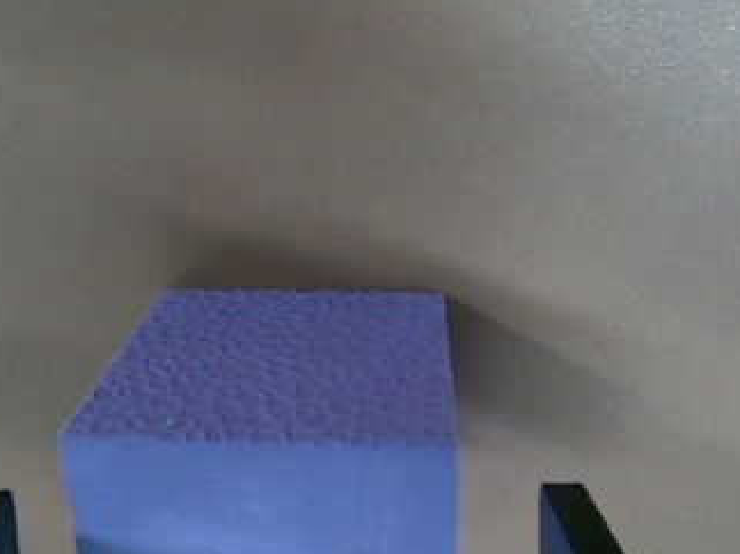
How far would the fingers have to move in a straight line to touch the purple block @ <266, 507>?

Approximately 3.2 cm

